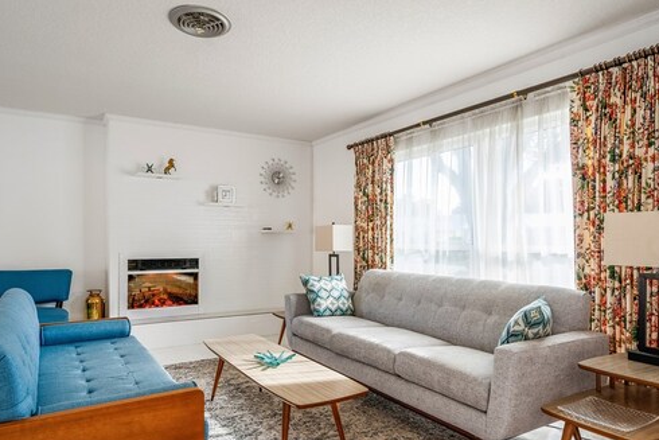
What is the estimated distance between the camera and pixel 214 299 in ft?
17.9

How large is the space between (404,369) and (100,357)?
192 centimetres

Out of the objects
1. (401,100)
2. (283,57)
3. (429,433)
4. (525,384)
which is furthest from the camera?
(401,100)

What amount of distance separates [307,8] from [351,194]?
299 centimetres

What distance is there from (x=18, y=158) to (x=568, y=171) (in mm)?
5162

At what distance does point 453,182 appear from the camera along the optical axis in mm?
4086

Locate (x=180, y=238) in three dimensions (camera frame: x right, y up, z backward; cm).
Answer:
(-178, -23, -528)

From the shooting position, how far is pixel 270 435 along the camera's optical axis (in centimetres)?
265

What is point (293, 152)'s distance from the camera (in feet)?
20.3

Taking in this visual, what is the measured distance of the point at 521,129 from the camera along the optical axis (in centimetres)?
349

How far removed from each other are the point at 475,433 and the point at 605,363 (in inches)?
30.5

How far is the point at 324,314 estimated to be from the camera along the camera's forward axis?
417 centimetres

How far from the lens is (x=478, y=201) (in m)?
3.82

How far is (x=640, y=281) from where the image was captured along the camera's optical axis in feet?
7.93

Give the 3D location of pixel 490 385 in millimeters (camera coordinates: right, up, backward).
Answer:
(837, -865, -2293)

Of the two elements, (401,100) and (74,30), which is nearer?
(74,30)

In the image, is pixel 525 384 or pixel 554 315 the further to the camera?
pixel 554 315

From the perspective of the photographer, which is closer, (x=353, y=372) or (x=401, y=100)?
(x=353, y=372)

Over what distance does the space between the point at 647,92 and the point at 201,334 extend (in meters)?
4.61

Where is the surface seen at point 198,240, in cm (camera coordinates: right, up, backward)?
(-160, -25, -540)

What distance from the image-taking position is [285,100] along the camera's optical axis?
4365 mm

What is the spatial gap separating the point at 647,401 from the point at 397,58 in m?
2.64

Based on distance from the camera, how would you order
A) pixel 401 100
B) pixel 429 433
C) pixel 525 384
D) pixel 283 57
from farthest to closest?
1. pixel 401 100
2. pixel 283 57
3. pixel 429 433
4. pixel 525 384
